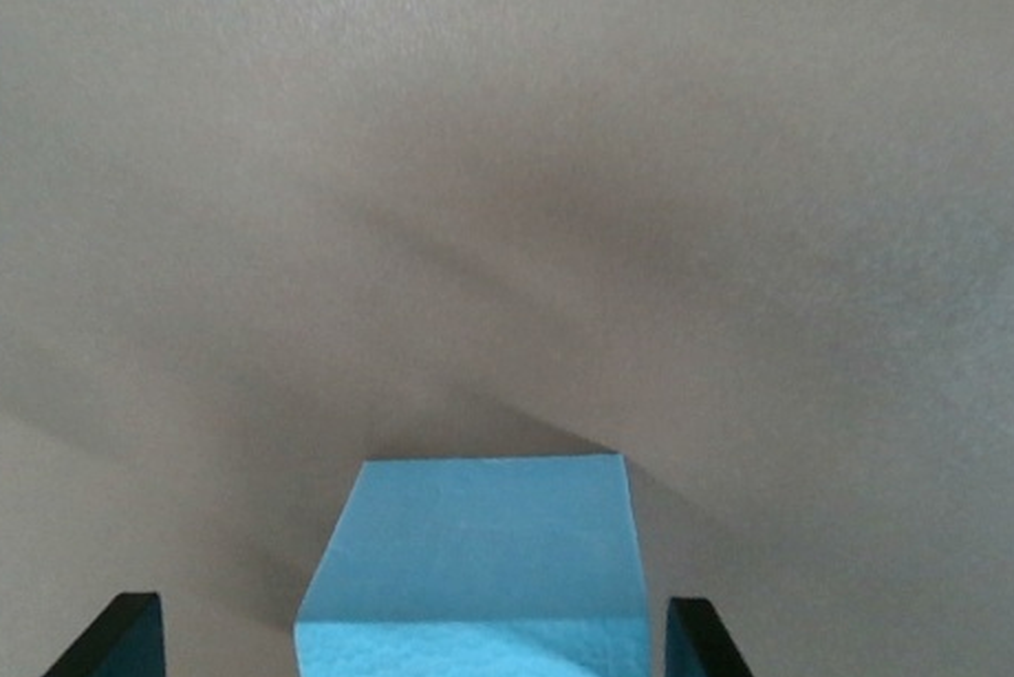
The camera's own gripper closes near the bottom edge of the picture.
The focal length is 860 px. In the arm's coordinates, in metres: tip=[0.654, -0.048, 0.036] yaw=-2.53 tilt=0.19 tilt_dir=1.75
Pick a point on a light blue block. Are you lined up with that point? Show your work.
Light blue block: at (472, 642)
Where the gripper would land: (414, 645)
Gap right in the image ≈ 0.013 m
Gap up in the image ≈ 0.015 m
Image right, in the arm's axes = (cos(yaw), sin(yaw)) = (cos(-2.53), sin(-2.53)) = (-0.819, -0.574)
Image up, in the arm's axes = (-sin(yaw), cos(yaw)) = (0.574, -0.819)
Move = gap right × image right + gap up × image up = 0.013 × (-0.819, -0.574) + 0.015 × (0.574, -0.819) = (-0.002, -0.020) m
Target = tip + move = (0.654, -0.048) + (-0.002, -0.020) = (0.652, -0.068) m
Distance to move = √((-0.002)² + (-0.020)²) = 0.02010 m
Lined up (within 0.02 m)? 0.02010 ≥ 0.02, so no
